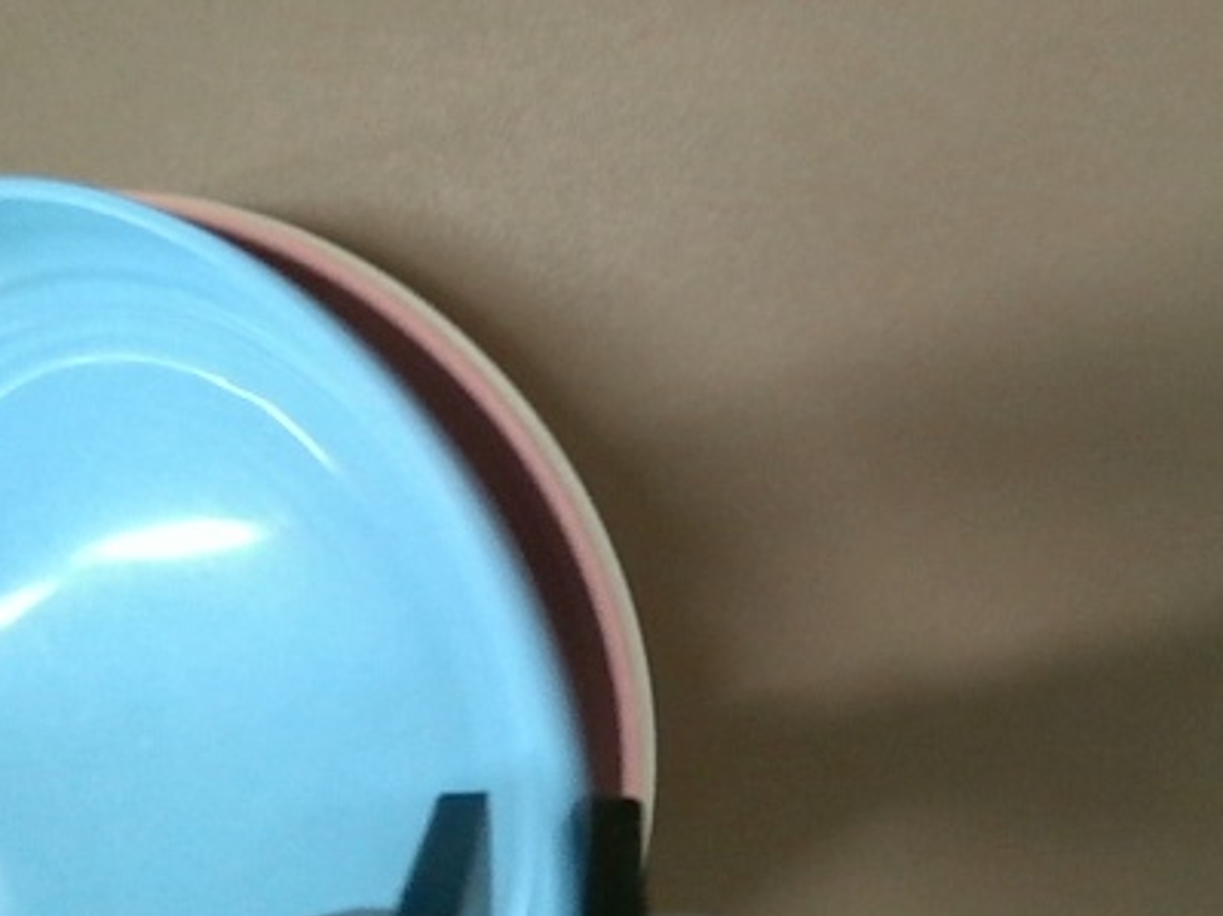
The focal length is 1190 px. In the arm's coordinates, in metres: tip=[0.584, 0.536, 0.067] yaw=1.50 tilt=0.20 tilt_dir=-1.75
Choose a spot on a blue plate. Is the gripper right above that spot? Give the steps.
Blue plate: at (102, 617)
Spot straight below the gripper: (559, 837)
Gap right in the picture ≈ -0.077 m
Gap up in the picture ≈ 0.029 m
Picture right, in the arm's axes = (cos(yaw), sin(yaw)) = (cos(1.50), sin(1.50)) = (0.071, 0.997)
Picture up, in the arm's axes = (-sin(yaw), cos(yaw)) = (-0.997, 0.071)
Move = gap right × picture right + gap up × picture up = -0.077 × (0.071, 0.997) + 0.029 × (-0.997, 0.071) = (-0.034, -0.075) m
New position = tip + move = (0.584, 0.536) + (-0.034, -0.075) = (0.550, 0.461) m
Distance to move = √((-0.034)² + (-0.075)²) = 0.082 m
Lined up (within 0.02 m)? 0.082 ≥ 0.02, so no
